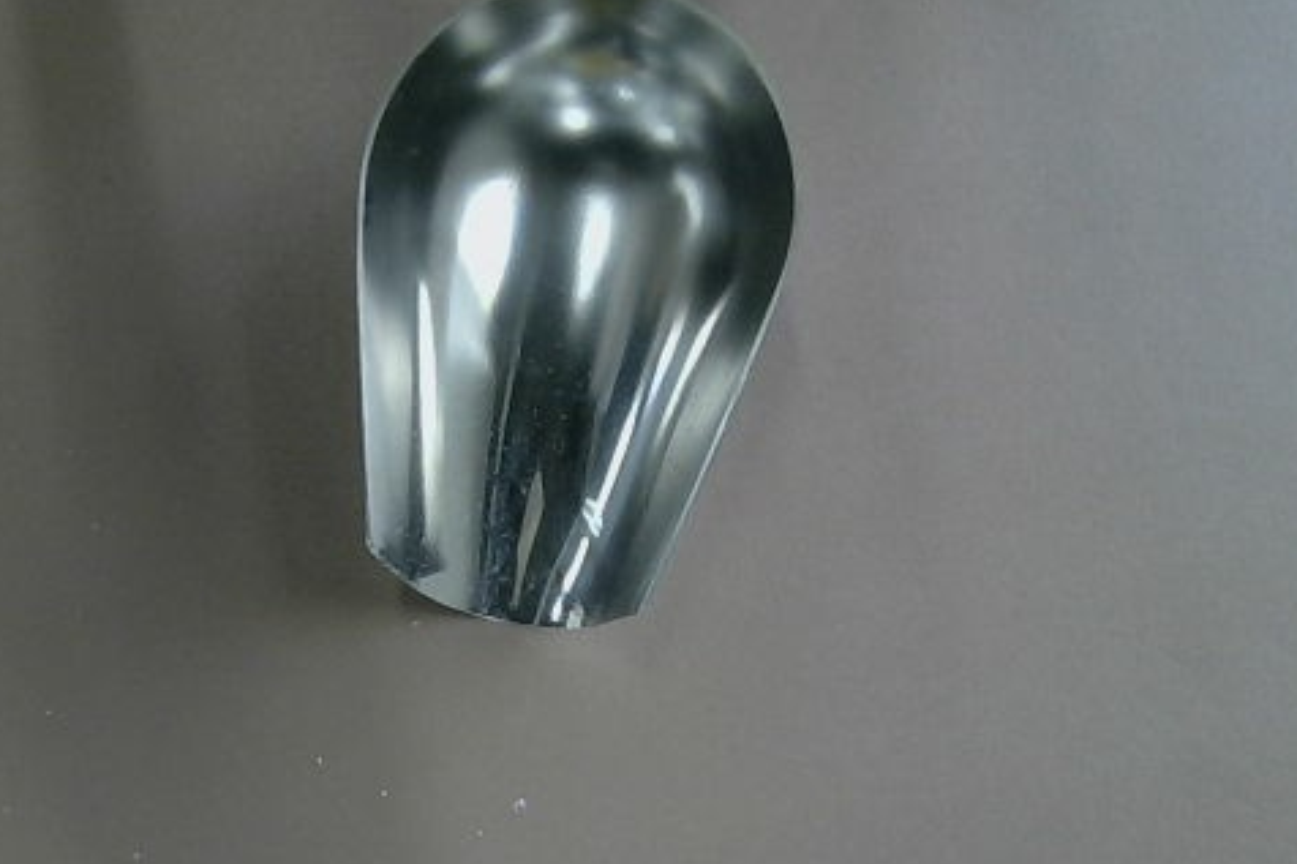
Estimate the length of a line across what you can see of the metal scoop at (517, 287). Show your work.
Real size ≈ 9.6 cm
Edges: (361, 287), (775, 287)
Apparent size = 775 - 361 = 414 px
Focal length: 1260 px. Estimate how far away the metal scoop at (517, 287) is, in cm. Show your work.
Distance from the camera = focal length × real size / apparent size = 1260 × 9.6 / 414 = 29.2 cm
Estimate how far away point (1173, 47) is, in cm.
31.1
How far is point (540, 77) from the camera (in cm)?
28.0
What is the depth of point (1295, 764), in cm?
31.9
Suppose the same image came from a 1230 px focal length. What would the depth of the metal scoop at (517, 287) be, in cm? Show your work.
Distance from the camera = focal length × real size / apparent size = 1230 × 9.6 / 414 = 28.5 cm
